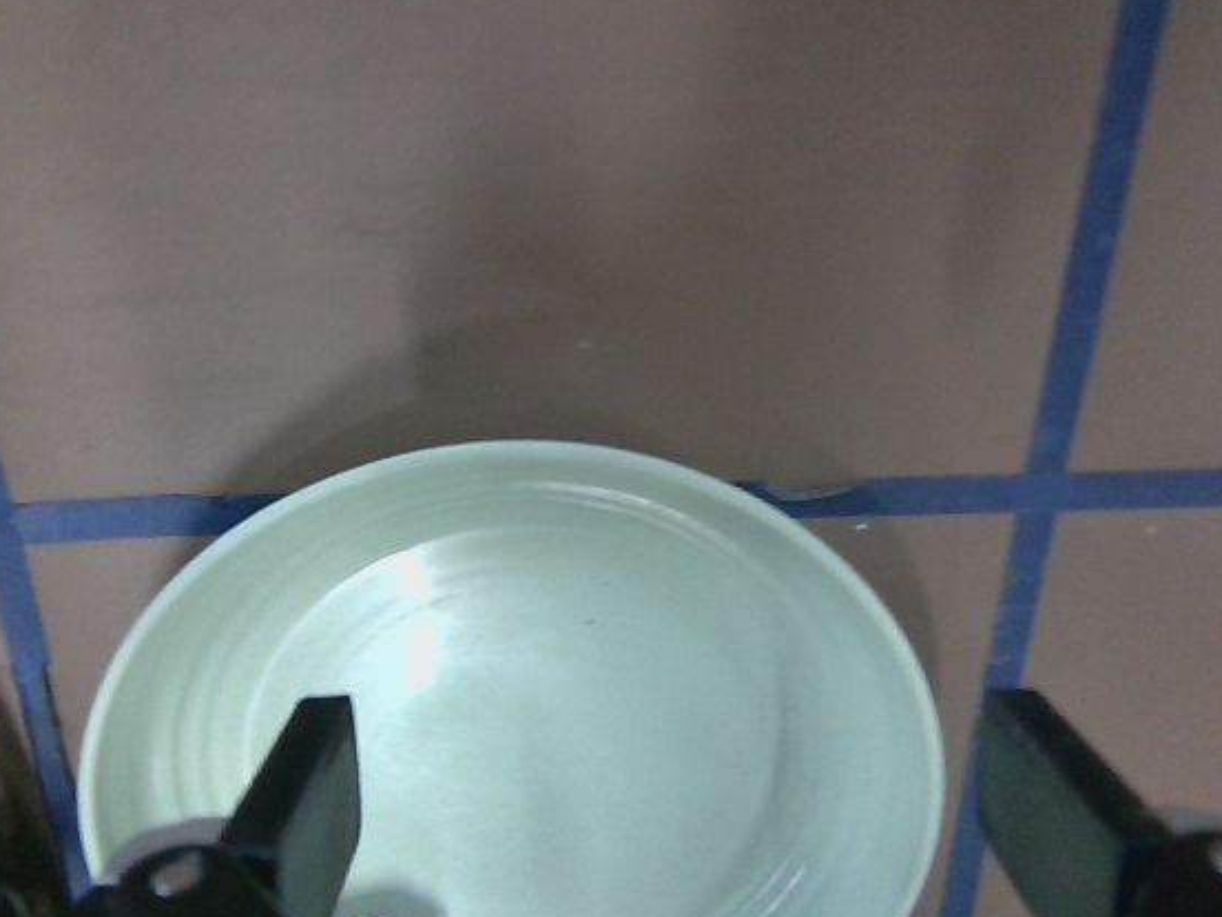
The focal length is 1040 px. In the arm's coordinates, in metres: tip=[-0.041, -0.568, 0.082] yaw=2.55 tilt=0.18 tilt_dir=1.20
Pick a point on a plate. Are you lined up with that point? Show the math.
Plate: pixel (649, 743)
Where the gripper would land: (638, 527)
Error right in the image ≈ 0.003 m
Error up in the image ≈ -0.063 m
Image right, in the arm's axes = (cos(yaw), sin(yaw)) = (cos(2.55), sin(2.55)) = (-0.830, 0.558)
Image up, in the arm's axes = (-sin(yaw), cos(yaw)) = (-0.558, -0.830)
Move = error right × image right + error up × image up = 0.003 × (-0.830, 0.558) + (-0.063) × (-0.558, -0.830) = (0.033, 0.054) m
Goal = tip + move = (-0.041, -0.568) + (0.033, 0.054) = (-0.008, -0.514) m
Distance to move = √(0.033² + 0.054²) = 0.063 m
Lined up (within 0.02 m)? 0.063 ≥ 0.02, so no
